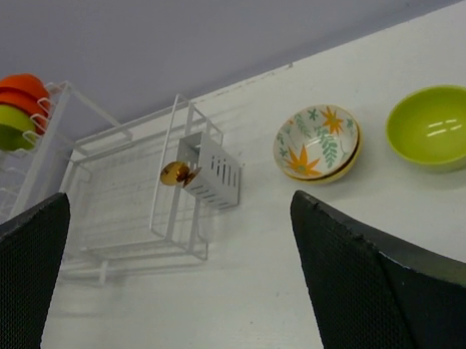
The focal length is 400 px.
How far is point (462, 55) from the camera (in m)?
0.55
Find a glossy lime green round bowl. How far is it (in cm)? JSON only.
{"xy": [440, 125], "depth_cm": 49.7}
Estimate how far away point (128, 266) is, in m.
0.74
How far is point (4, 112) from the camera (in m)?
0.67
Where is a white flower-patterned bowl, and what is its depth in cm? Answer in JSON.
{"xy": [318, 139], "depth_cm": 59.7}
